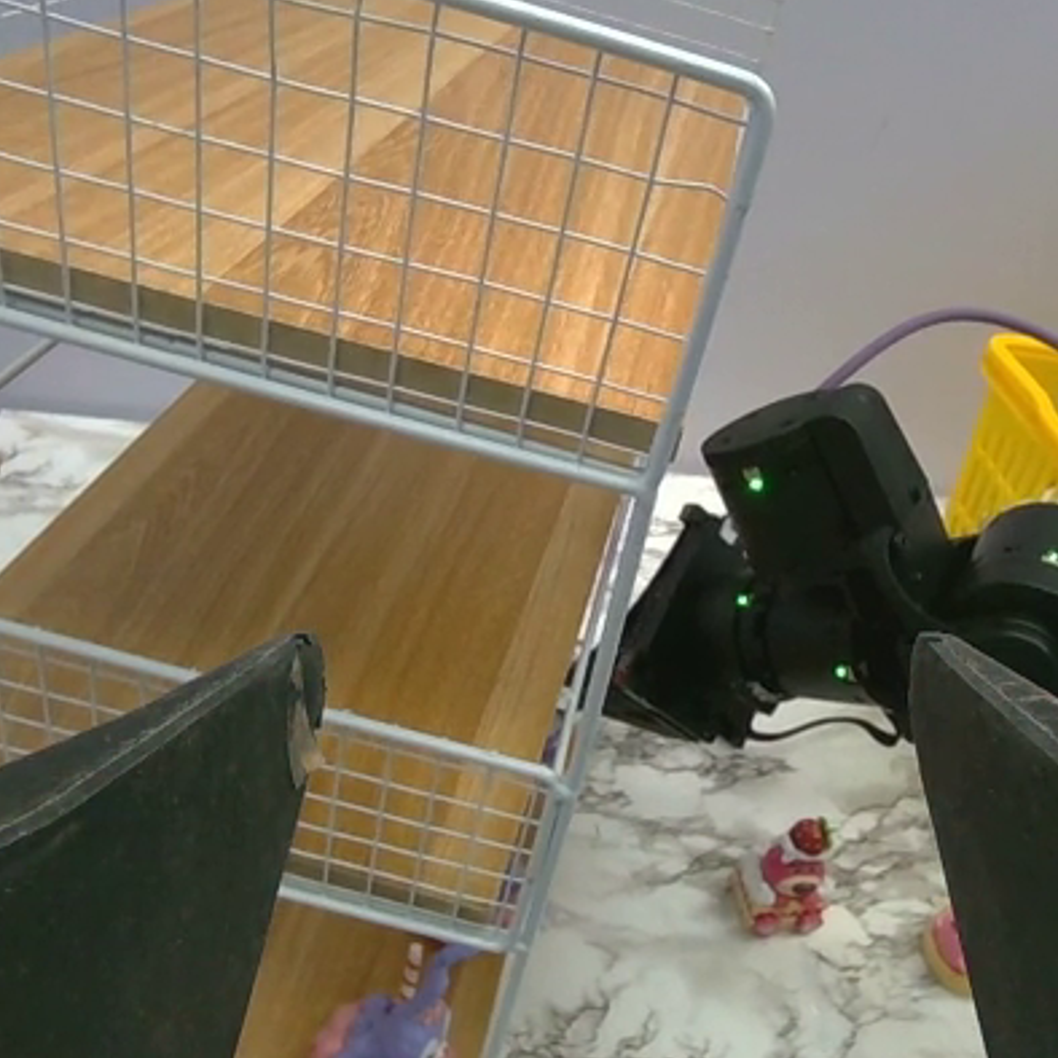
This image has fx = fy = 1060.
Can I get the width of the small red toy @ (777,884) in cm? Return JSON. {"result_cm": 5.3}
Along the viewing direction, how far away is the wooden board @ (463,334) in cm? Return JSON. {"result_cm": 21.1}
